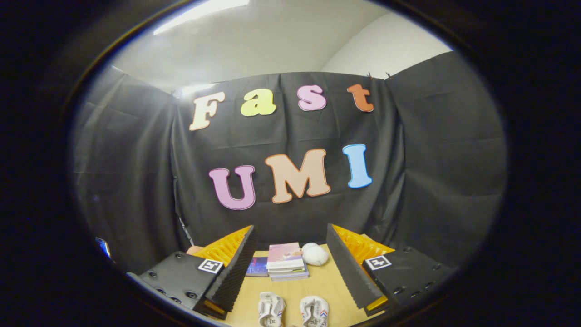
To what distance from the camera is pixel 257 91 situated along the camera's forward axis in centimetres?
92.4

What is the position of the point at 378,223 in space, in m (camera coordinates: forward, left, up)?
(0.906, -0.621, -0.457)

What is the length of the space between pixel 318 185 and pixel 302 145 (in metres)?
0.306

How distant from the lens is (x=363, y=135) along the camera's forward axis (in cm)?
95.6

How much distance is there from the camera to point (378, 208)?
91.3 centimetres

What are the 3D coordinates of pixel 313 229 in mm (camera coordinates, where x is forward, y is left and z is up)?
(901, -130, -455)

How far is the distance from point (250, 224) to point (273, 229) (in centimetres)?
15.6

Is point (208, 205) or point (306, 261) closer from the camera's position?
point (306, 261)

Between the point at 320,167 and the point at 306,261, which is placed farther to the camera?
the point at 320,167

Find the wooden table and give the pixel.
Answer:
[327, 281]

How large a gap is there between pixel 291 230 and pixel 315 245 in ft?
0.950

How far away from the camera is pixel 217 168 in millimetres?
884

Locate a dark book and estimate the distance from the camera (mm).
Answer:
(257, 267), 563 mm

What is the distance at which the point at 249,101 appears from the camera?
0.917 metres

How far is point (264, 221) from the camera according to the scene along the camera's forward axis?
0.892 metres

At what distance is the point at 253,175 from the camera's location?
2.941ft

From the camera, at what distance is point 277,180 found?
2.955 ft

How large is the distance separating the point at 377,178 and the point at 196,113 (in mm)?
1449
